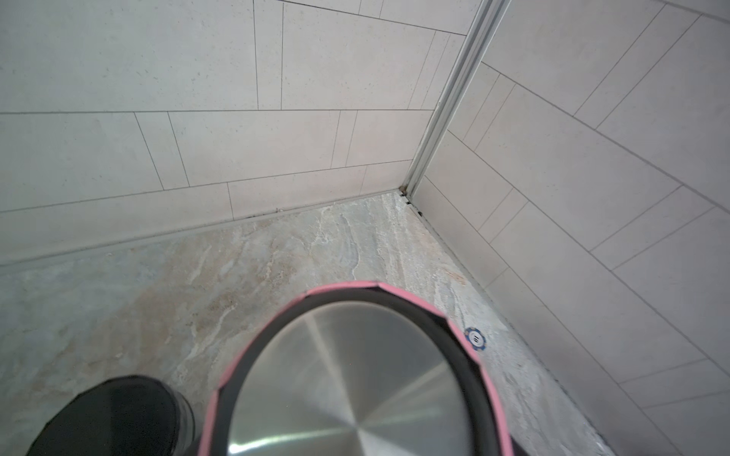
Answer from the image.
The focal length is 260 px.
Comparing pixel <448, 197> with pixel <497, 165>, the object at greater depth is pixel <448, 197>.
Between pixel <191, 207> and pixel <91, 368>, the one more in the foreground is pixel <91, 368>.
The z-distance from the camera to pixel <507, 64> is 45.3 cm.
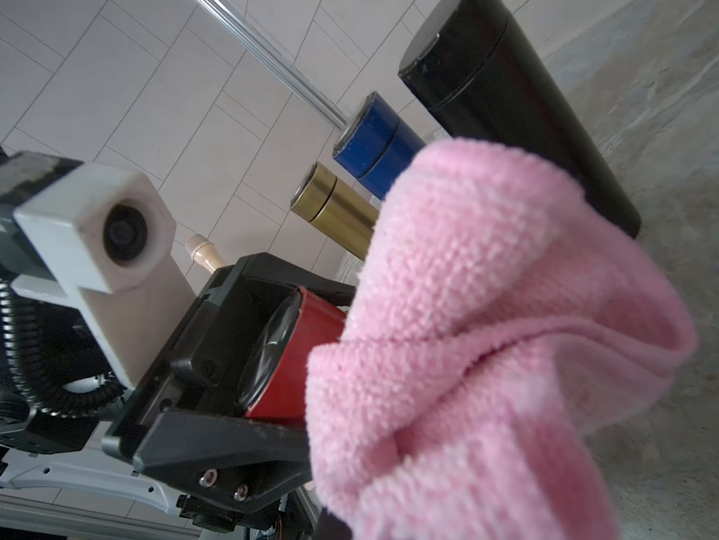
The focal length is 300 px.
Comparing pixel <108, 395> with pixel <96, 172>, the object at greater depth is pixel <108, 395>.
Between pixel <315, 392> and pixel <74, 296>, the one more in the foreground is pixel <315, 392>.
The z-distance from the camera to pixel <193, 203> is 72.3 cm.
